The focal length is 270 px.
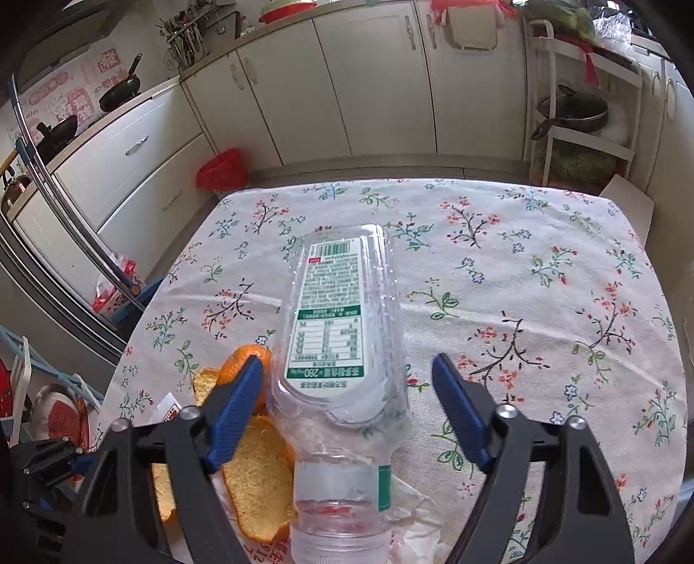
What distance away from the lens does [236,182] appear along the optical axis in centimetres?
112.3

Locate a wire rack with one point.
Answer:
(591, 142)

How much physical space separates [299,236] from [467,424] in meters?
0.205

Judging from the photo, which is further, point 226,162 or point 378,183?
point 226,162

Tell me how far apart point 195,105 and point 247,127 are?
346 mm

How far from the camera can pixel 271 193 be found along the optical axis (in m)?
0.297

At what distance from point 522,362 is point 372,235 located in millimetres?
113

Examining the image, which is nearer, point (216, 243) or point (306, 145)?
point (216, 243)

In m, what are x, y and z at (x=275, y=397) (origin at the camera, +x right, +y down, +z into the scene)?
(-0.028, 0.041, 0.096)

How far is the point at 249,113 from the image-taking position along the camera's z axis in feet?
3.218

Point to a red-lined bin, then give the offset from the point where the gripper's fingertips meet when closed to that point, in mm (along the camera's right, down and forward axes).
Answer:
(221,169), offset (-573, -589, 904)

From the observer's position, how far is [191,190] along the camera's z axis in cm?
109.9

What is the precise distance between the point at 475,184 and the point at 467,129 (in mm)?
860

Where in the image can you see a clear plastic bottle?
(342,329)

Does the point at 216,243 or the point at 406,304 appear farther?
the point at 216,243

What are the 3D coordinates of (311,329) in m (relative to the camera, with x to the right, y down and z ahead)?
(-0.015, 0.016, 0.108)

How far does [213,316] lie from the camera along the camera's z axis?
20.5 centimetres

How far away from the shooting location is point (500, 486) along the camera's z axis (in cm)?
4.4

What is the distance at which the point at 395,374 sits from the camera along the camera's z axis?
9.7cm

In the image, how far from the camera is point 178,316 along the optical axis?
8.43 inches
